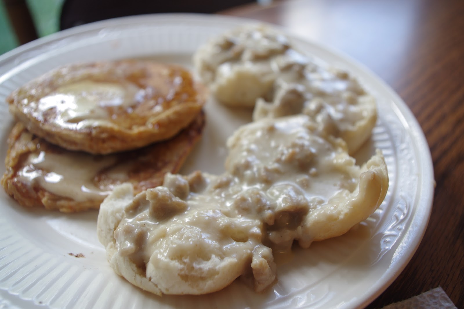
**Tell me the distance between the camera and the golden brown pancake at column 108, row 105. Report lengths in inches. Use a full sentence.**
The golden brown pancake at column 108, row 105 lies at roughly 10.2 inches from the camera.

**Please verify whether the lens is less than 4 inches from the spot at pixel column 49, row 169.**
no

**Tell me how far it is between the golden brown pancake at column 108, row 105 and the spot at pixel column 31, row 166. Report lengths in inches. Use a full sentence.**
Measured in 3D, the distance from the golden brown pancake at column 108, row 105 to the spot at pixel column 31, row 166 is 2.0 inches.

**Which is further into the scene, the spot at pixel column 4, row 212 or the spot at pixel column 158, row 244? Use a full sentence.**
Between the spot at pixel column 4, row 212 and the spot at pixel column 158, row 244, the object deeper in the scene is the spot at pixel column 4, row 212.

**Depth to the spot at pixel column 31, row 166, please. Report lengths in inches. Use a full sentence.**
Measured from the camera, the spot at pixel column 31, row 166 is 9.6 inches away.

